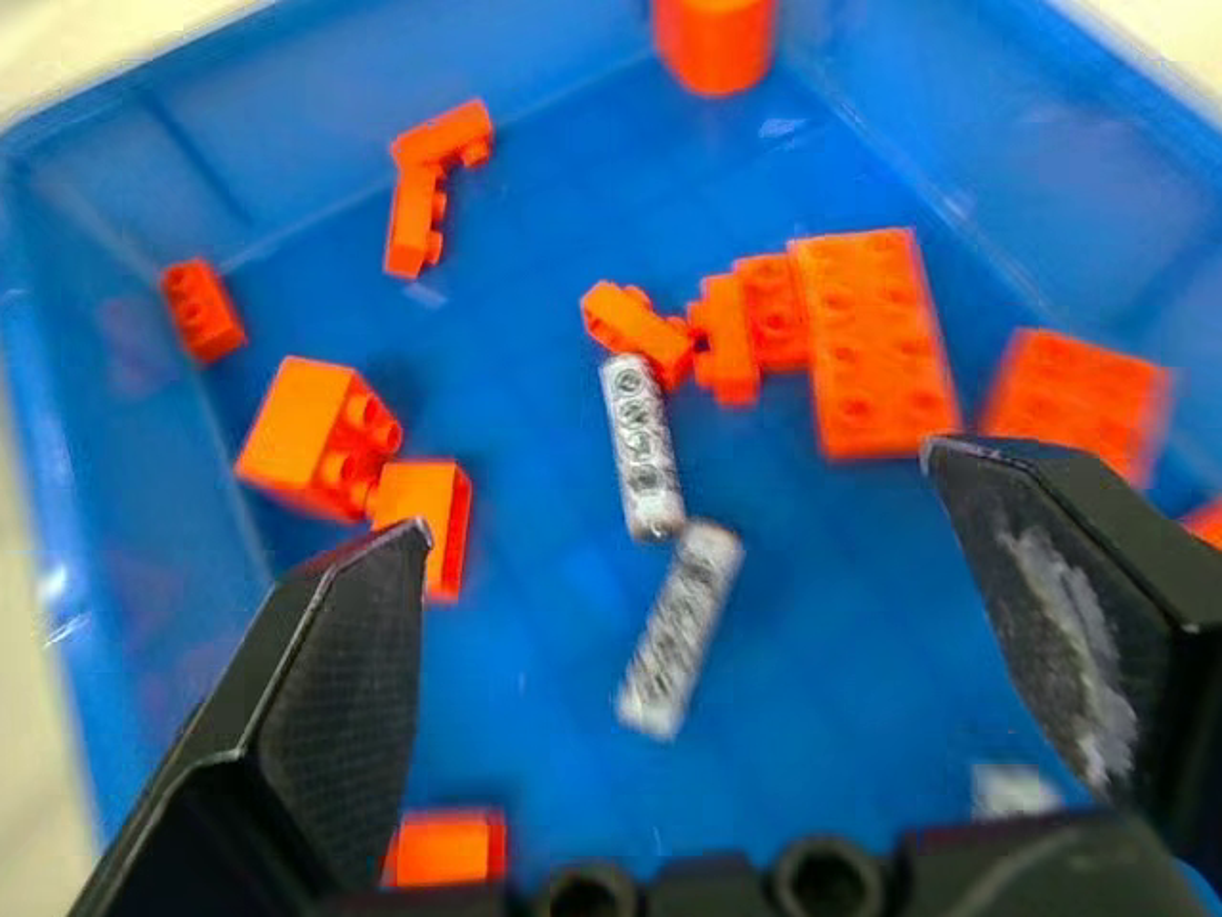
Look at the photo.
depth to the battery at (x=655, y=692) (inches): 6
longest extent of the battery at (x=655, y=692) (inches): 2
